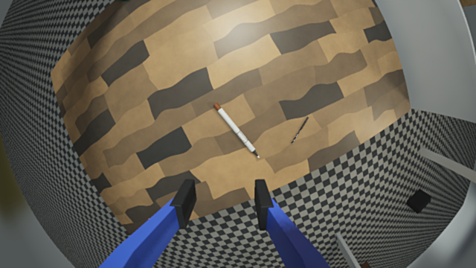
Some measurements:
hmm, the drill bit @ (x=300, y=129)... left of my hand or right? right
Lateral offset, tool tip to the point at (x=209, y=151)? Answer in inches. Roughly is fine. 2 inches to the left
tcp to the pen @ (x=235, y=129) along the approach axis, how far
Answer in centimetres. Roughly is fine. 21 centimetres
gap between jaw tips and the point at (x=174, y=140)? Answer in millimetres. 254 millimetres
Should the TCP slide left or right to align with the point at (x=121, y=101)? left
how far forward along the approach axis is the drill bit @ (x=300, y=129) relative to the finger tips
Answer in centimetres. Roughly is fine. 21 centimetres
